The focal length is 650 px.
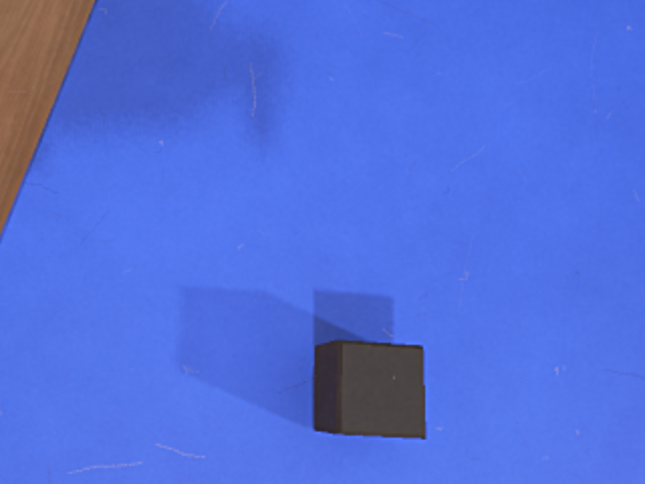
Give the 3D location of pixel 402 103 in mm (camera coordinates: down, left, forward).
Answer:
(-69, -37, 332)

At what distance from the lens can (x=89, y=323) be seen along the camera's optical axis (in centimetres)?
26.4

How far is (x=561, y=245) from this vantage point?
33.9 centimetres

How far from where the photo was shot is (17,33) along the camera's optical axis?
3.361 ft

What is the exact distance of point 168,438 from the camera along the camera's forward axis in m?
0.264

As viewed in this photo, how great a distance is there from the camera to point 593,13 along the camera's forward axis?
37.9cm

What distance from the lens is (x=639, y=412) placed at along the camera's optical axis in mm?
329

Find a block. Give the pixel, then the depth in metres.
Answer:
[369, 390], 0.257 metres

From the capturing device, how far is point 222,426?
27.2 cm

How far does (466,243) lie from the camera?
12.77 inches
